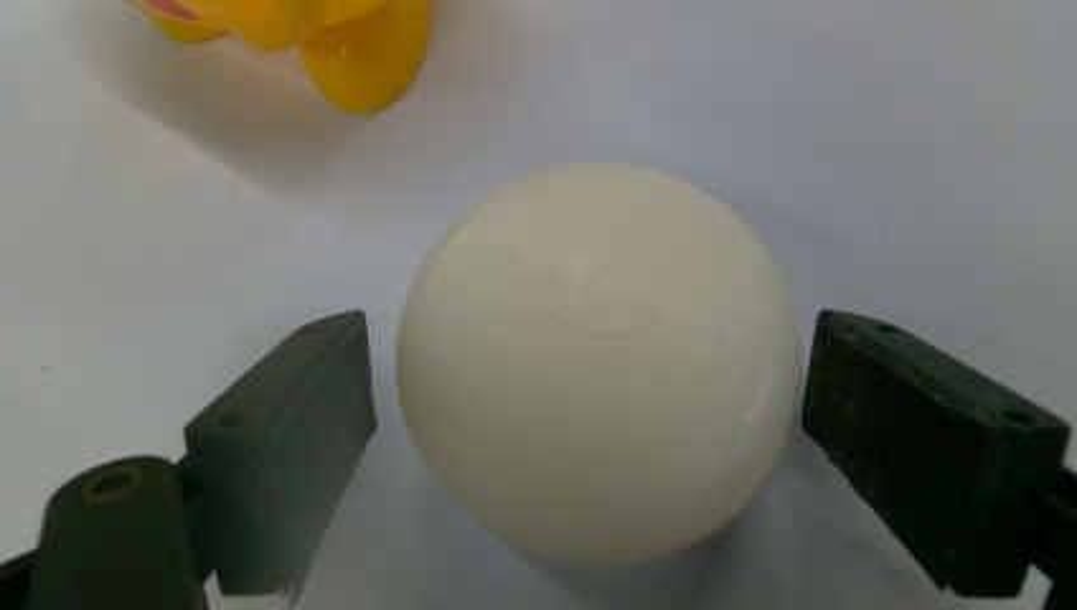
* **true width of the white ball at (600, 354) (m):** 0.065
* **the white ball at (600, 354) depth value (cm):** 8.5
